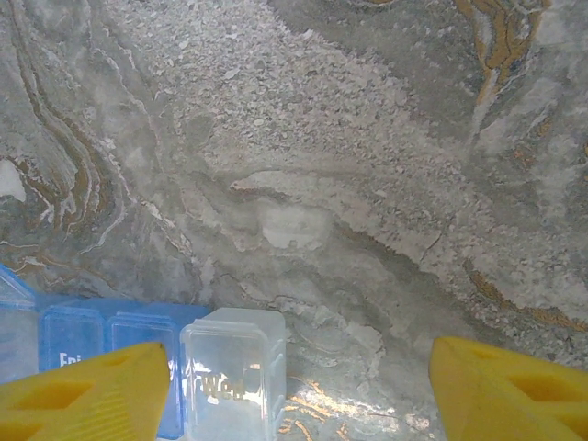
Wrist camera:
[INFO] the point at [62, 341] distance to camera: 5 inches
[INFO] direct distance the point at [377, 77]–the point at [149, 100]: 3 inches
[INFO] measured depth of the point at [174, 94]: 5 inches
